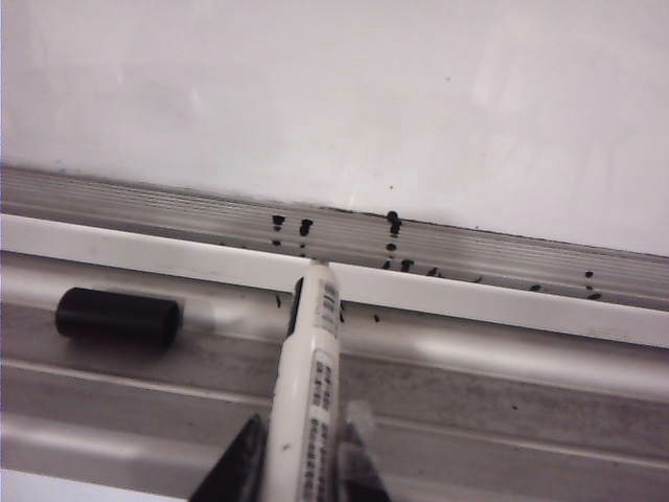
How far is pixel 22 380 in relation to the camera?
0.129 m

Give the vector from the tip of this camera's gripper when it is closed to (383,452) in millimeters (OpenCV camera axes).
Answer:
(20, 15, 26)

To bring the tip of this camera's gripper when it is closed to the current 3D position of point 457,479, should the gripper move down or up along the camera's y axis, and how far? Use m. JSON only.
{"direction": "down", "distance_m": 0.019}

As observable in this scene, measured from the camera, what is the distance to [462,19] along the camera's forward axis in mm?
120

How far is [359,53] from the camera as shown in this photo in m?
0.127

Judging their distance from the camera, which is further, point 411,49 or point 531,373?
point 531,373

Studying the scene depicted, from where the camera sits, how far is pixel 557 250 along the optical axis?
5.97 inches

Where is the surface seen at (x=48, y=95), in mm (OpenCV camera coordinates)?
(-87, -46, 142)

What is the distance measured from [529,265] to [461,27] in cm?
7.5

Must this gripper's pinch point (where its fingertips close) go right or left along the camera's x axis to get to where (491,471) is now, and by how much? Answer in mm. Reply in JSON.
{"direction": "right", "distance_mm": 47}

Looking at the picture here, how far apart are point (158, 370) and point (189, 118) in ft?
0.243

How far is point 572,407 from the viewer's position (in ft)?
0.466

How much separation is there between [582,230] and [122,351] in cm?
14.4

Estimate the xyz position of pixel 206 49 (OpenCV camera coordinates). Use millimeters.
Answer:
(-37, -55, 130)

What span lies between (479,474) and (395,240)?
7.0 cm

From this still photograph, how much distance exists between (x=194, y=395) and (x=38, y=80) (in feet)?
0.337

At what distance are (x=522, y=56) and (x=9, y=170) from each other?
0.526ft

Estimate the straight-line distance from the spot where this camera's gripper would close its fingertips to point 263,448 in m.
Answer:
0.011

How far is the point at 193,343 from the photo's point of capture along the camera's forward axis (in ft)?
0.482

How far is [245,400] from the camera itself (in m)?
0.131

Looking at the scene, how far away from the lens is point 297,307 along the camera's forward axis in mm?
130

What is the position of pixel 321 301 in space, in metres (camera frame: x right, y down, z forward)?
(-0.005, 0.015, 0.134)

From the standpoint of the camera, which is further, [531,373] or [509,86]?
[531,373]

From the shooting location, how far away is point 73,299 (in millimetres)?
142

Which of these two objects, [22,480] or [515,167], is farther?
[515,167]
